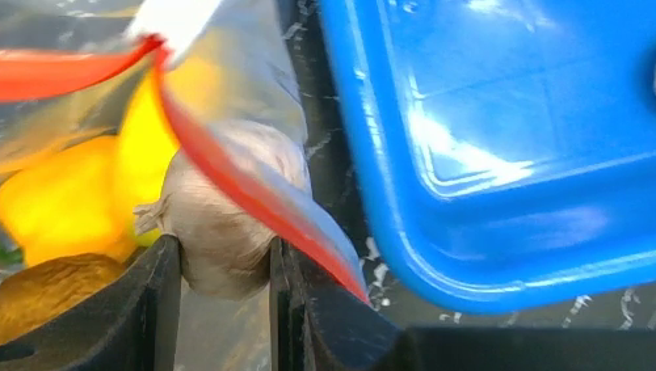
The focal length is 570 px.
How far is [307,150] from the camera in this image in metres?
0.349

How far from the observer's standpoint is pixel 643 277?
0.746 feet

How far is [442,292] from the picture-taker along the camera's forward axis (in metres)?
0.225

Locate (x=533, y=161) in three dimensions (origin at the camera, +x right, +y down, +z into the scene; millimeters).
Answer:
(118, -14, 348)

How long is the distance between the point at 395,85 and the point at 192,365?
213 mm

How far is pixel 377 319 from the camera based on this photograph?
9.2 centimetres

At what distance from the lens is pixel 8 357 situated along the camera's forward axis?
0.221ft

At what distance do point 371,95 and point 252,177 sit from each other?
101mm

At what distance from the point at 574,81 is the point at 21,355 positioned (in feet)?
1.121

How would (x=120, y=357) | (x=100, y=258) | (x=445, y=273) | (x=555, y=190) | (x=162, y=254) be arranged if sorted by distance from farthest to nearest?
(x=555, y=190) → (x=100, y=258) → (x=445, y=273) → (x=162, y=254) → (x=120, y=357)

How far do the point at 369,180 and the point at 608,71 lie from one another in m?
0.196

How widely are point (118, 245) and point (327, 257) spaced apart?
160 mm

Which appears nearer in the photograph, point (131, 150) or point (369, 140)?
point (369, 140)

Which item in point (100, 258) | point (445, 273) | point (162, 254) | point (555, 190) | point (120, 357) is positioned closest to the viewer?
point (120, 357)

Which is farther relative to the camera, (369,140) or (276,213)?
(369,140)

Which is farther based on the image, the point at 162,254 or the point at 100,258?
the point at 100,258

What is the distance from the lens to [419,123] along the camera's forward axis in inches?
13.67

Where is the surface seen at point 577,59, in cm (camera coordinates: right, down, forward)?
(14.3, -7.3, 34.6)

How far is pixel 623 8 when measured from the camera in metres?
0.346

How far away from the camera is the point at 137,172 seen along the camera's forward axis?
251 mm

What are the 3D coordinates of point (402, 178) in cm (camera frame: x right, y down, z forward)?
(2.9, -0.3, 23.7)

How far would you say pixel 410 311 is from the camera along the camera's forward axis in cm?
35.1

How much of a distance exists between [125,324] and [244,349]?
0.280m
